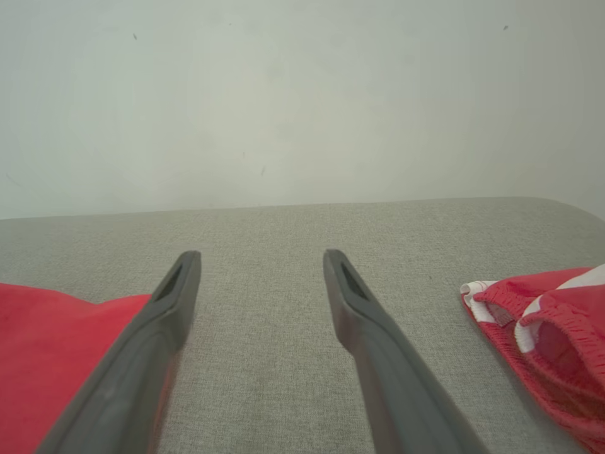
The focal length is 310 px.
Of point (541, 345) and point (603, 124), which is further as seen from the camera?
point (603, 124)

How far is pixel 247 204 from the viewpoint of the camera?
59.0 centimetres

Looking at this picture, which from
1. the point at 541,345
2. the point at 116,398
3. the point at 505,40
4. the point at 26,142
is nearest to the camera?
the point at 116,398

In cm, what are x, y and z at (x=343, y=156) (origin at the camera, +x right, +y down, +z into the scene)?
(6.6, -11.7, 52.5)

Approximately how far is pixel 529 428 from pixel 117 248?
390 mm

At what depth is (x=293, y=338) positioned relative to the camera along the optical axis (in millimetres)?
238

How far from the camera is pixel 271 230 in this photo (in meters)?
0.36

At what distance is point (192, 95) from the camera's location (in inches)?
19.25

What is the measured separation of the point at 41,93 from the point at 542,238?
0.78 meters

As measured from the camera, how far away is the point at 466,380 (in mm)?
210

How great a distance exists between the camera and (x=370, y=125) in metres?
0.49

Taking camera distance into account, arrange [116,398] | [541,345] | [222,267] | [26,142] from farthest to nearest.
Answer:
[26,142] → [222,267] → [541,345] → [116,398]

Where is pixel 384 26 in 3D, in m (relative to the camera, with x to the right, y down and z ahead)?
(0.108, -0.267, 0.420)

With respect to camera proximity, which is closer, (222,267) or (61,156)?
(222,267)

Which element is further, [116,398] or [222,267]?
[222,267]

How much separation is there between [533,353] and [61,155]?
0.75 m

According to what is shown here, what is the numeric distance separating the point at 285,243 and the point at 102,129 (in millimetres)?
443

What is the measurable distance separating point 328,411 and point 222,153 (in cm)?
45.1

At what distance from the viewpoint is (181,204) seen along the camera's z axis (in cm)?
60.2

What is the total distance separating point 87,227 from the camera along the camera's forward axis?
38.6cm

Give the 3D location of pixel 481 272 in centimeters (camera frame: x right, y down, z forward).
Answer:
(15.9, 4.1, 29.3)

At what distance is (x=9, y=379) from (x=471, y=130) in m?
0.60

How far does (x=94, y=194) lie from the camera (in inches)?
23.83
